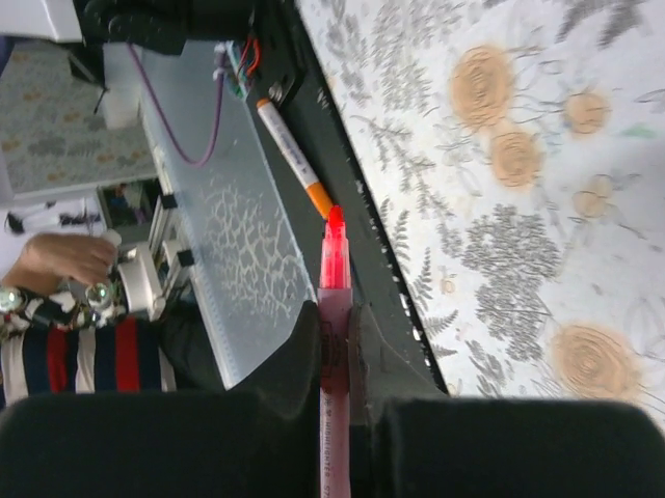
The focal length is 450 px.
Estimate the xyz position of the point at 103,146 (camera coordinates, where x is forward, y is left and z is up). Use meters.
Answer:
(2.150, 1.086, 0.485)

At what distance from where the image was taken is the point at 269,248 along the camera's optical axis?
488 millimetres

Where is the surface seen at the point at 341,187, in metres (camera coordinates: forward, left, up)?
(0.353, -0.007, 0.048)

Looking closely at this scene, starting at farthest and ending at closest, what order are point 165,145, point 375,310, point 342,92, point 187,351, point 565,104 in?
point 187,351 → point 165,145 → point 375,310 → point 342,92 → point 565,104

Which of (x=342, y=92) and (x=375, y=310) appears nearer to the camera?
(x=342, y=92)

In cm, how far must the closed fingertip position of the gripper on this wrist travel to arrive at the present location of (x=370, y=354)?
5.5

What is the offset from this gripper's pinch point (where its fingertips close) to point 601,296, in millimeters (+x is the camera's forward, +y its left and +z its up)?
(48, -118, -1)

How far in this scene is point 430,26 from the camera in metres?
0.245

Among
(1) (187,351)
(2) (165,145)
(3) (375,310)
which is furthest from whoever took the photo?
(1) (187,351)

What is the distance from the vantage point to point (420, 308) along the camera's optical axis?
0.304 meters

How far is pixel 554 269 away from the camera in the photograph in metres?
0.214

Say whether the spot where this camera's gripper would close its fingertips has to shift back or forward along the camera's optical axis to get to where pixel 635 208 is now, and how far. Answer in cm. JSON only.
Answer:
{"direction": "forward", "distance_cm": 2.9}

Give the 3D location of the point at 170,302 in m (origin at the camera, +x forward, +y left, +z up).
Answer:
(0.988, 0.353, -0.117)

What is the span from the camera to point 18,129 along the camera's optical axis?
205.6cm

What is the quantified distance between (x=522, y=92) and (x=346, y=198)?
16.4 cm

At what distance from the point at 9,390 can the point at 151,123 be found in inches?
24.99

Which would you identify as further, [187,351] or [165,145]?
[187,351]

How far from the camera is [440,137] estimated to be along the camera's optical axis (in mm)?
257

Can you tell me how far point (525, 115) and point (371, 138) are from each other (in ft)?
0.390

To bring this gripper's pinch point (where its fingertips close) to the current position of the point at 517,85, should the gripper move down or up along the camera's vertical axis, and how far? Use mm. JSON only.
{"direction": "up", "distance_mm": 97}

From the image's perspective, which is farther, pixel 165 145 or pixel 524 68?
pixel 165 145

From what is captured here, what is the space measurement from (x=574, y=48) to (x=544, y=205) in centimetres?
6.9

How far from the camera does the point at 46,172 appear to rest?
6.757 ft

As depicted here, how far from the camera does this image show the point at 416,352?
0.317 meters

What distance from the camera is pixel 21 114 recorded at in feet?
6.800

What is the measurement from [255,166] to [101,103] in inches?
21.77

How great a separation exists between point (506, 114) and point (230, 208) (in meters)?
0.410
